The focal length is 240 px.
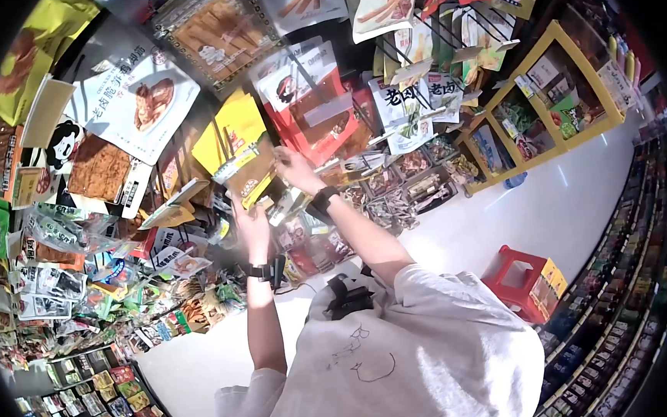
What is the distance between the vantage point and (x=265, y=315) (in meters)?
0.41

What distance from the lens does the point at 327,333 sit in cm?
36.4

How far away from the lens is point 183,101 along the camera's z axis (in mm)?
294

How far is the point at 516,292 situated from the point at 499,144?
0.98 metres

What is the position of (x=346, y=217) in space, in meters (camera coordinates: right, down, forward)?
(0.025, 0.016, 0.450)

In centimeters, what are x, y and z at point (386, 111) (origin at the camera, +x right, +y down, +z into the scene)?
(16.4, -30.4, 68.2)

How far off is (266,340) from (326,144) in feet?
1.56

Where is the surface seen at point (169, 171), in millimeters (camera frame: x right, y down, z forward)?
(-392, -93, 466)

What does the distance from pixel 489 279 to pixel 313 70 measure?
4.776ft

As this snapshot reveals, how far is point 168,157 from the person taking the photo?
450 mm

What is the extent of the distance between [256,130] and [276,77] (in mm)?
126

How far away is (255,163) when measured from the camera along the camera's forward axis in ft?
1.72

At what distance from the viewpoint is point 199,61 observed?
24.6cm

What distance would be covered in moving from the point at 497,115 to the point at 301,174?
0.89 metres

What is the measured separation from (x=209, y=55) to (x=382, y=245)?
0.41 meters

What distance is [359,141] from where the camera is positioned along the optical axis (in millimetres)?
757

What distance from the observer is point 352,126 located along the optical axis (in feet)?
2.03

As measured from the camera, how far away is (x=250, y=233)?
1.487ft
